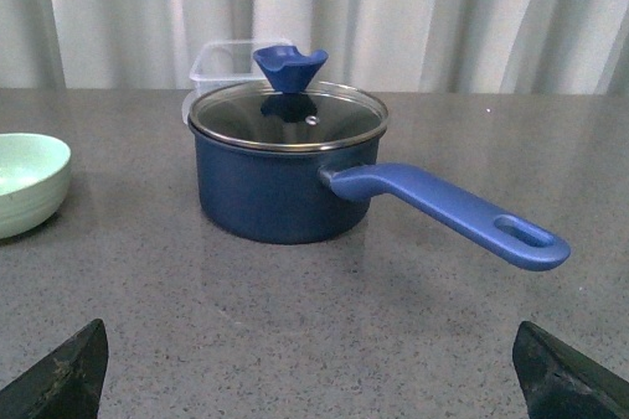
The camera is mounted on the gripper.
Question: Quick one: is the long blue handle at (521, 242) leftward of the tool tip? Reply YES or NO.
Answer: NO

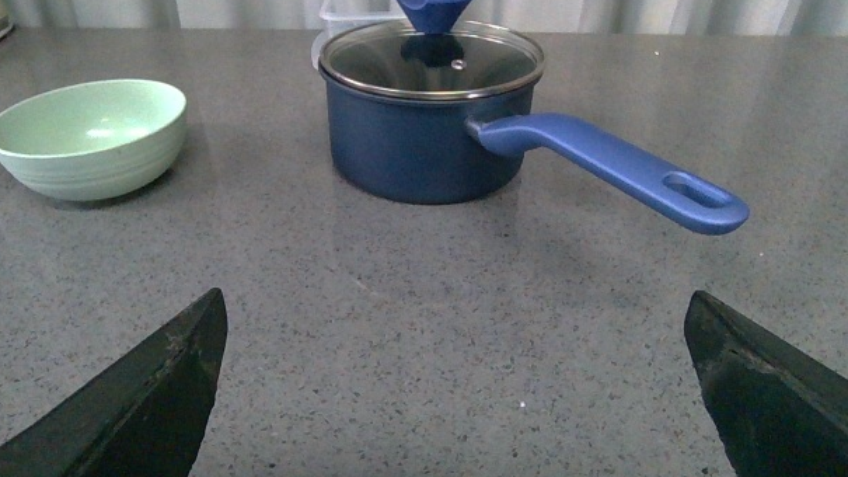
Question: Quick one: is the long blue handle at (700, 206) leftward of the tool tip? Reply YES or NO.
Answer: NO

